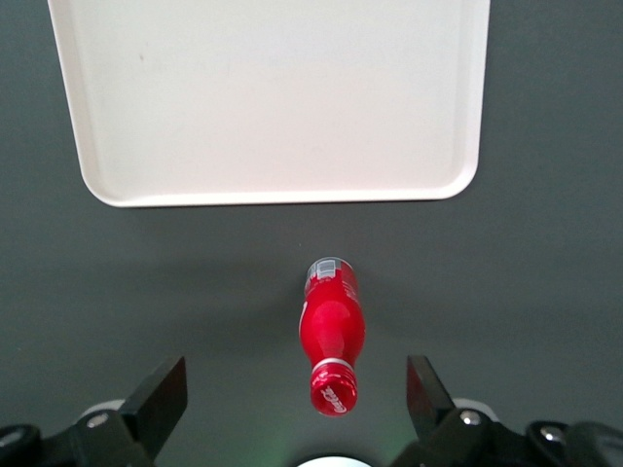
Q1. How far would I have to move to get from the spot at (407, 248) to the spot at (541, 149) in a straight line (inches)?
A1. approx 6.4 inches

Q2. Tell me the distance between the spot at (430, 444) and the spot at (488, 399). Measure in inches.
A2. Estimated: 16.5 inches.

Q3. please estimate depth for the spot at (97, 175)
Measure in inches.
A3. Somewhere near 14.6 inches.

Q4. Estimate how far from the lens the spot at (541, 149) is. Measure in inches.
A4. 14.3 inches.

Q5. Need depth of the spot at (488, 399) from the camera. Measure in inches.
A5. Somewhere near 17.1 inches.

